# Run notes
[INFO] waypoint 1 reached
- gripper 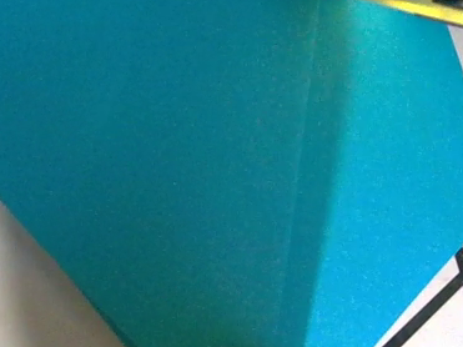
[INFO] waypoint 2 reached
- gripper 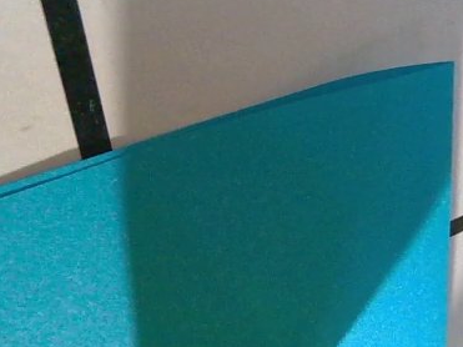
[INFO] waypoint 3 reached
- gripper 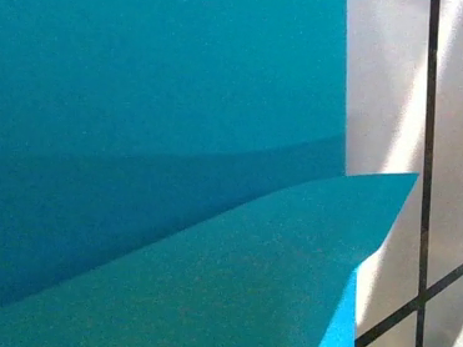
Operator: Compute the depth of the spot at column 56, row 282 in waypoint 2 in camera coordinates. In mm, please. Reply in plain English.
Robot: From where the picture was taken, the spot at column 56, row 282 in waypoint 2 is about 65 millimetres away.
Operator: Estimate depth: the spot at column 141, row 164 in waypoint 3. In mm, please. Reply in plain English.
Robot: From the look of it, the spot at column 141, row 164 in waypoint 3 is 65 millimetres from the camera.
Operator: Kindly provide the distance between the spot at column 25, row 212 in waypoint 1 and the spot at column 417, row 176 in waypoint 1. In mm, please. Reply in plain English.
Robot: Going straight from the spot at column 25, row 212 in waypoint 1 to the spot at column 417, row 176 in waypoint 1 covers 81 millimetres.
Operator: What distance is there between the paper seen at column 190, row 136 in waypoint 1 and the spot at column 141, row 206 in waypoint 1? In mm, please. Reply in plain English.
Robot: The straight-line distance between the paper seen at column 190, row 136 in waypoint 1 and the spot at column 141, row 206 in waypoint 1 is 14 millimetres.
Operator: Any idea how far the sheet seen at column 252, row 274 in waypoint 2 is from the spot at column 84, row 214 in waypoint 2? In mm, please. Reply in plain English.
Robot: In the real scene, the sheet seen at column 252, row 274 in waypoint 2 and the spot at column 84, row 214 in waypoint 2 are separated by 28 millimetres, point to point.
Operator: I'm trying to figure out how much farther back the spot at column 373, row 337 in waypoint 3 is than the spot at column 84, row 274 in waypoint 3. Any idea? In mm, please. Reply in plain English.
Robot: The additional distance from the camera to the spot at column 373, row 337 in waypoint 3, beyond the spot at column 84, row 274 in waypoint 3, is 50 millimetres.
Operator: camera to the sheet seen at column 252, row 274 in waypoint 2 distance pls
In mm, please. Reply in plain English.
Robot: The depth of the sheet seen at column 252, row 274 in waypoint 2 is 78 millimetres.
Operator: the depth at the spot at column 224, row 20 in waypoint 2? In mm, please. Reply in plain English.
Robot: From the lens, the spot at column 224, row 20 in waypoint 2 is about 69 millimetres away.
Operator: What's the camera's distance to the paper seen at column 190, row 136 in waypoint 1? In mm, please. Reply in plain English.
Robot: The camera sees the paper seen at column 190, row 136 in waypoint 1 at a depth of 82 millimetres.
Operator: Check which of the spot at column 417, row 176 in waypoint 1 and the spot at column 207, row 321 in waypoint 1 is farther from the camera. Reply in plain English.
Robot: Between the spot at column 207, row 321 in waypoint 1 and the spot at column 417, row 176 in waypoint 1, the one that lies farther from the camera is the spot at column 417, row 176 in waypoint 1.
